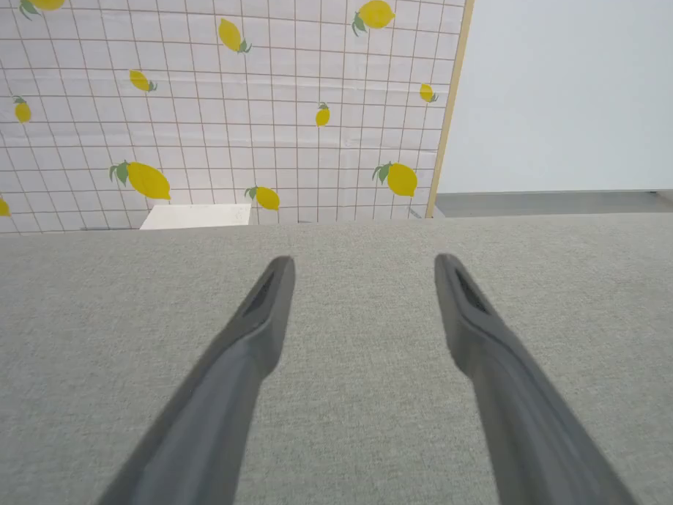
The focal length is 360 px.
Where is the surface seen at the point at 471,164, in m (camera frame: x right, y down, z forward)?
(0.390, -0.255, 1.020)

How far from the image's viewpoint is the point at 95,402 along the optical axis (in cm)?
19.1

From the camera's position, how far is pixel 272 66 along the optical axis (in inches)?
26.51

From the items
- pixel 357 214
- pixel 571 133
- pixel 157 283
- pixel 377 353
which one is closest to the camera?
pixel 377 353

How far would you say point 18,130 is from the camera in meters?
0.677

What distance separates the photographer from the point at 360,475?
16.6 cm

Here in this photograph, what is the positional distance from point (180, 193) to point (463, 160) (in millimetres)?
746

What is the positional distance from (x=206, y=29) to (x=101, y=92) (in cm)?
22.9

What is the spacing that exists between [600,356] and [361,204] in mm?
668

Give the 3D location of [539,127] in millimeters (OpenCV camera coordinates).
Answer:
(572, -353, 981)

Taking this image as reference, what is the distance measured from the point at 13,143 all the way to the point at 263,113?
0.482 meters

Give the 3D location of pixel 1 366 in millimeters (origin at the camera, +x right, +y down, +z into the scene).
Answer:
(-193, 66, 208)

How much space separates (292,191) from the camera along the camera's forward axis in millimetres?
820

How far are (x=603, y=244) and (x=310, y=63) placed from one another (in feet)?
1.893

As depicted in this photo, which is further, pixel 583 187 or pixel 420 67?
pixel 583 187

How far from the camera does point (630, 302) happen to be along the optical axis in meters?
0.280

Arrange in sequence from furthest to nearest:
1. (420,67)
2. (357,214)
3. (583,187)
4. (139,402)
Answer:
(583,187), (357,214), (420,67), (139,402)

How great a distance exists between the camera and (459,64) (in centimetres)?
71.1

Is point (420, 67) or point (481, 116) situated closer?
point (420, 67)

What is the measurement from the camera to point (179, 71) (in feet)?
2.156

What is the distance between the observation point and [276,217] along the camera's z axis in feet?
2.796

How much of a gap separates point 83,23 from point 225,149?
307 millimetres

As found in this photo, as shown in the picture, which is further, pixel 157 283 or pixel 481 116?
pixel 481 116
